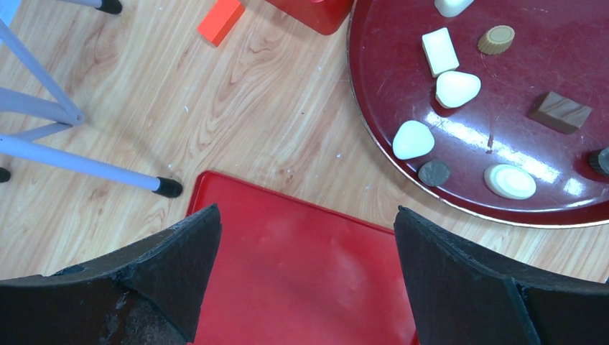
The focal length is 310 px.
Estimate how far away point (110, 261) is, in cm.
7.9
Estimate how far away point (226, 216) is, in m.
0.316
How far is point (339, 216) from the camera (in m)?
0.291
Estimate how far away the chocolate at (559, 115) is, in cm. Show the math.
Real span ≈ 2.5 cm
Edge pixels: (554, 128), (567, 97)
Span in the image = sqrt((567 - 554)^2 + (128 - 97)^2) = 34 px
Distance = focal length * real span / span in the image = 310 * 2.5 / 34 = 22.8 cm
